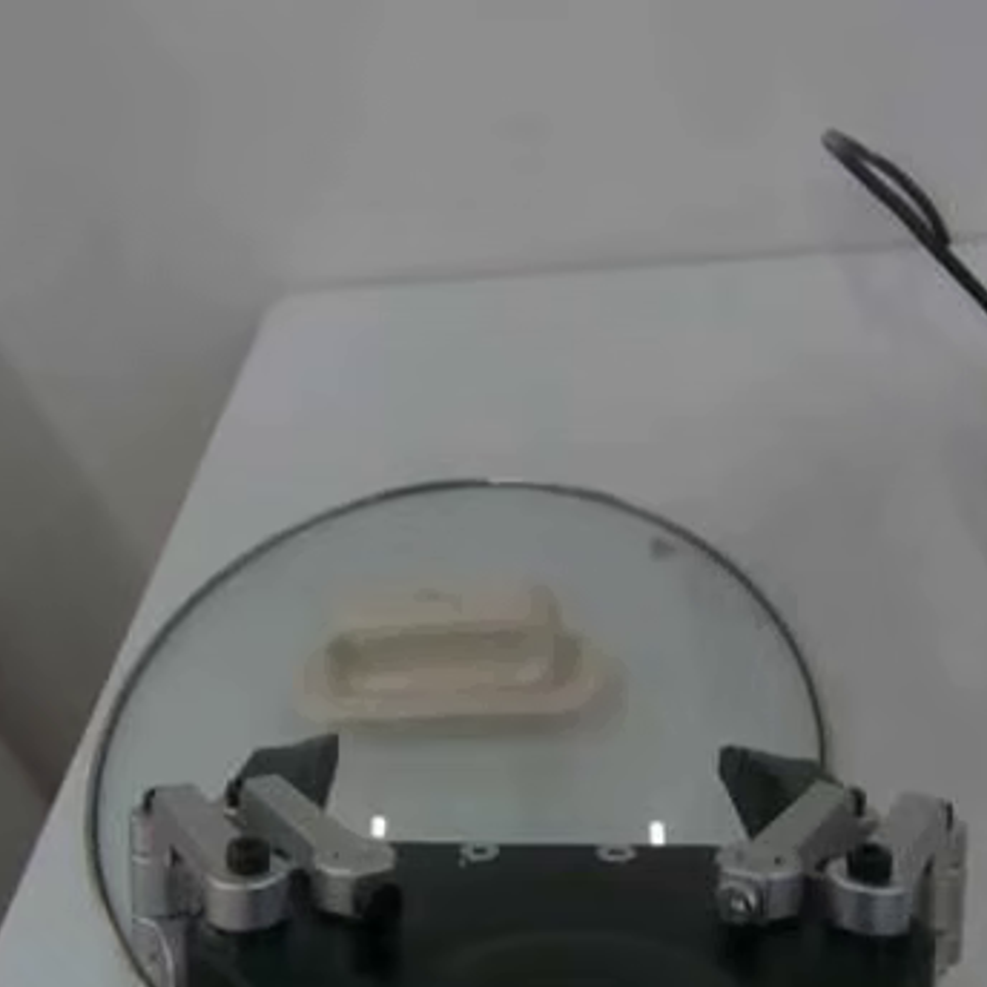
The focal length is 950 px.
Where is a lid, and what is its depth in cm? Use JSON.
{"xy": [595, 770], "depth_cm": 34.0}
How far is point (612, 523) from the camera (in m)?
0.432
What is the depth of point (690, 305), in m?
0.572
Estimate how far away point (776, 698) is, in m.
0.354
